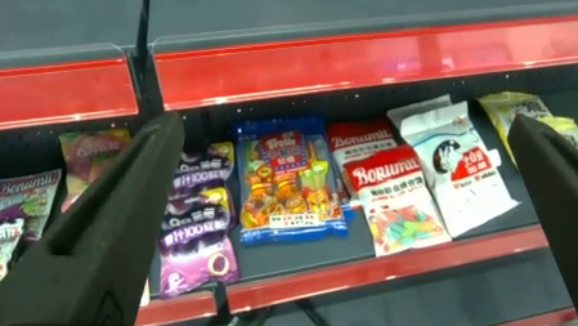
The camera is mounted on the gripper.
Q1. What's the camera's distance to pixel (x=162, y=307)? Roughly is fine. Answer in a sentence.
A1. I'd estimate 61 cm.

Q2. What's the depth to pixel (x=475, y=150)? Roughly is fine. Tell me briefly.
A2. Looks like 70 cm.

Q3. Estimate depth: pixel (x=335, y=275). Roughly is fine. Tell me briefly.
A3. Close to 63 cm.

Q4. At what distance from the camera does pixel (x=407, y=282) appear? Roughly is fine. Answer in a sentence.
A4. It's 100 cm away.

Q5. Estimate the distance from the camera to pixel (x=240, y=290). Roughly is fine. Answer in a sentence.
A5. I'd estimate 61 cm.

Q6. Say the depth of pixel (x=26, y=220). Roughly is fine. Tell me briefly.
A6. 69 cm.

Q7. For this image, determine the depth of pixel (x=285, y=178). Roughly is fine. Tell me briefly.
A7. Looks like 68 cm.

